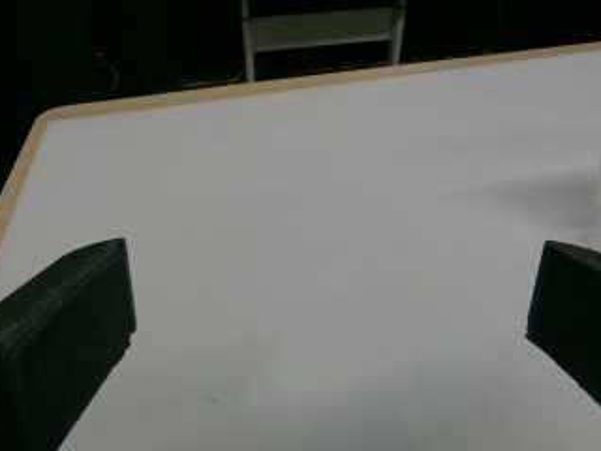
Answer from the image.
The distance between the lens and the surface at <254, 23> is 139 centimeters.
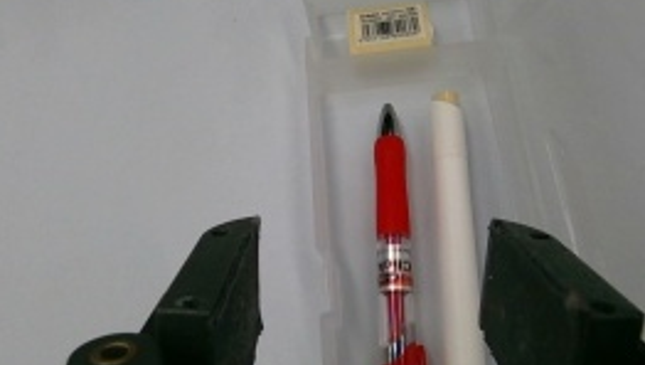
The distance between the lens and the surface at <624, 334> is 7 centimeters.
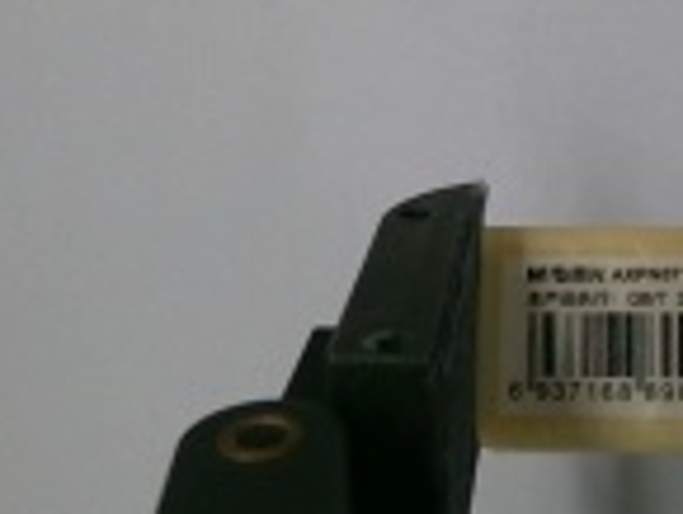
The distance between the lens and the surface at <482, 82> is 16 centimeters.
